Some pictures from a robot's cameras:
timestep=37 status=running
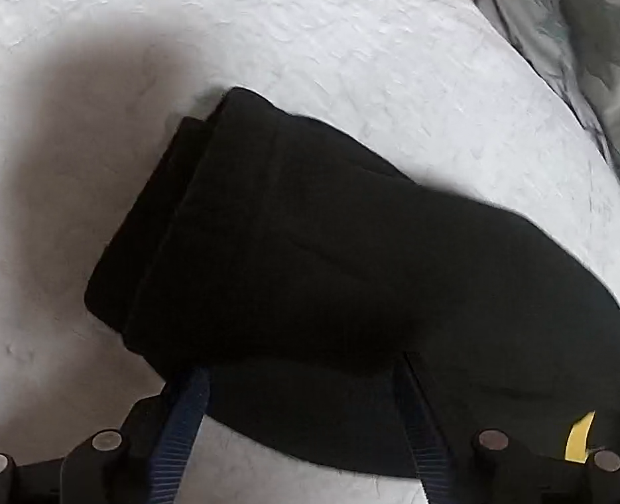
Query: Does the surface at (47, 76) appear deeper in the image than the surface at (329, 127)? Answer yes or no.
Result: No.
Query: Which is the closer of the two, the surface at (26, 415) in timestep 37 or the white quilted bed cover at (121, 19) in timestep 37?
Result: The surface at (26, 415) in timestep 37.
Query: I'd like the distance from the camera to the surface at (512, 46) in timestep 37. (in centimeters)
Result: 36.8 cm.
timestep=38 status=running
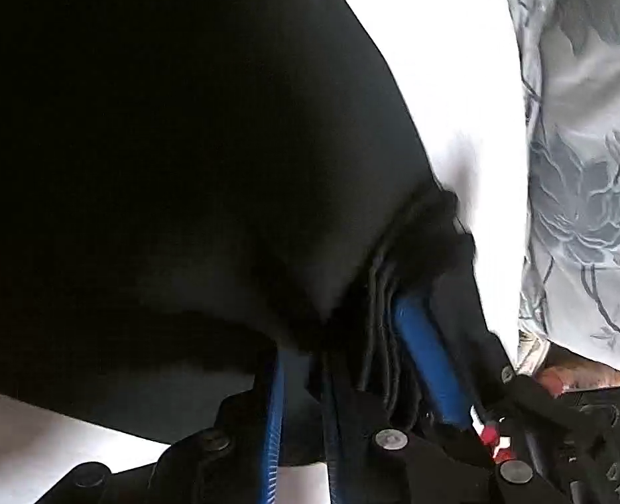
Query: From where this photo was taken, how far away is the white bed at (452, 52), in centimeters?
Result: 21.5 cm.
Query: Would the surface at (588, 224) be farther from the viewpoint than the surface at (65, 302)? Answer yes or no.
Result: Yes.
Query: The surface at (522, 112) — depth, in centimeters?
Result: 34.6 cm.
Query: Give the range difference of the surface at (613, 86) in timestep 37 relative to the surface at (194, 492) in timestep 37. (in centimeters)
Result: 19.1 cm.
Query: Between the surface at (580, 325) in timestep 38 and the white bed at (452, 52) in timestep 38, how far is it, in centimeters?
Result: 48.6 cm.
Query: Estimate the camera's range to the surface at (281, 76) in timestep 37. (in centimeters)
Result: 19.5 cm.
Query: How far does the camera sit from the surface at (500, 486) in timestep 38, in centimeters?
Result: 6.1 cm.
